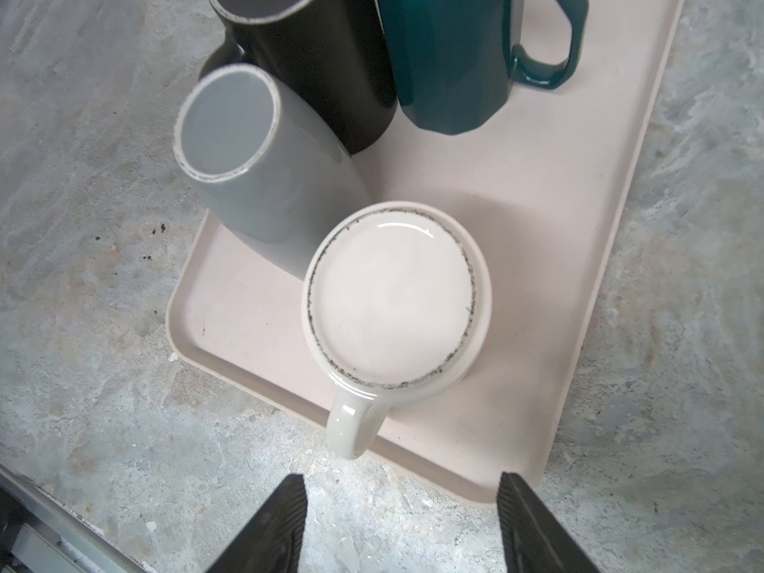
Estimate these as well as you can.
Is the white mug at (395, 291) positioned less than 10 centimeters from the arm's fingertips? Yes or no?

Yes.

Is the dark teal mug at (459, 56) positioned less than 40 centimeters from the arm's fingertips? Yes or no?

Yes.

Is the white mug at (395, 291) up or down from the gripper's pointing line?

Up.

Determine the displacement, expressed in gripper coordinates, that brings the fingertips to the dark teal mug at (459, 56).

Right by 3.0 centimeters, then up by 12.3 centimeters, then forward by 15.4 centimeters.

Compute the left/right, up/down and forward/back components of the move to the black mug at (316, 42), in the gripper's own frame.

Left by 4.6 centimeters, then up by 12.6 centimeters, then forward by 14.1 centimeters.

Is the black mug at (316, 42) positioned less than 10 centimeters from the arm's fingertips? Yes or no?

No.

